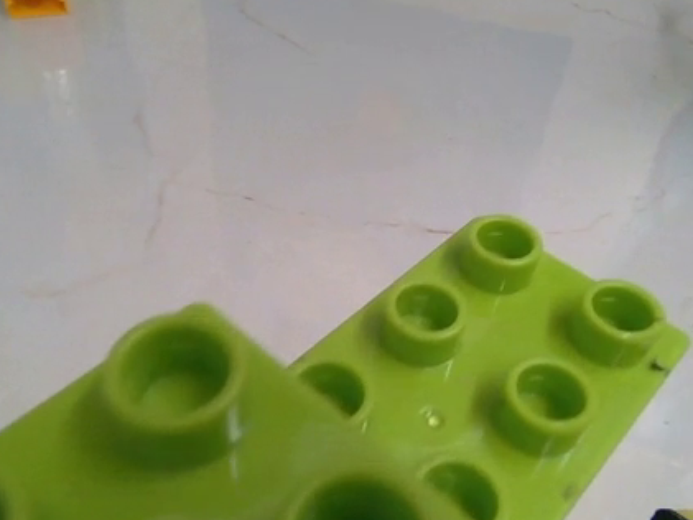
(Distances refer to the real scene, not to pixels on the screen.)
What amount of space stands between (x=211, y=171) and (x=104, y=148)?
0.05 meters

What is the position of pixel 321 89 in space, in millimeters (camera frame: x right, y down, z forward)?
(-12, -82, 320)

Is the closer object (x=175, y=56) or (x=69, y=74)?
(x=69, y=74)

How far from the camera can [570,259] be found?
245mm

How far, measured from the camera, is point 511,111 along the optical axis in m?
0.32

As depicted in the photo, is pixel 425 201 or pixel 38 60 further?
pixel 38 60

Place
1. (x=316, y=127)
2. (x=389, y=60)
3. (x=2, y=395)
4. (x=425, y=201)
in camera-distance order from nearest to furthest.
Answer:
(x=2, y=395) < (x=425, y=201) < (x=316, y=127) < (x=389, y=60)

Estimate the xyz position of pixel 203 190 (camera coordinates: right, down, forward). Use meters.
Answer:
(-0.057, -0.028, 0.258)

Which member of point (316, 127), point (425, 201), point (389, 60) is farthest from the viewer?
point (389, 60)

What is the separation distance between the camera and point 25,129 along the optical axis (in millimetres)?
280

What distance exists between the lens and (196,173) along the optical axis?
0.872 ft

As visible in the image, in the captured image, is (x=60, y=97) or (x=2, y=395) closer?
(x=2, y=395)

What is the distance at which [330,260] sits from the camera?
235 millimetres

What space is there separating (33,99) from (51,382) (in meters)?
0.17

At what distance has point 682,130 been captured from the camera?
0.32m

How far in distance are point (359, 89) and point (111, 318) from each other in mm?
175

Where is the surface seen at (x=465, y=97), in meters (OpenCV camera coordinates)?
(0.057, -0.078, 0.324)

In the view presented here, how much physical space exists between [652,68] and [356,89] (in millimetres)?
164

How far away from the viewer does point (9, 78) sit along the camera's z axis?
309 mm

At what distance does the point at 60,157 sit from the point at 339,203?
0.391 ft

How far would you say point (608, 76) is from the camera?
1.150 ft

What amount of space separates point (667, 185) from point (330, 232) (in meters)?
0.15

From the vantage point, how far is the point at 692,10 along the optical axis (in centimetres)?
41.8
